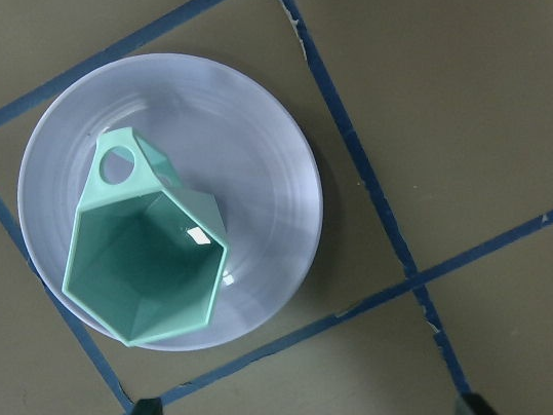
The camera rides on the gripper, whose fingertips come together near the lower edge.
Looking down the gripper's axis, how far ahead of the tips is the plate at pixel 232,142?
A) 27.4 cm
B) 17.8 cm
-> B) 17.8 cm
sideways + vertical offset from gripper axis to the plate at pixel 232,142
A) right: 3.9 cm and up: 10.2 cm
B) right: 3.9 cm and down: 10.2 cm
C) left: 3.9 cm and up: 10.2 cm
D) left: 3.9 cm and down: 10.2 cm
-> C) left: 3.9 cm and up: 10.2 cm
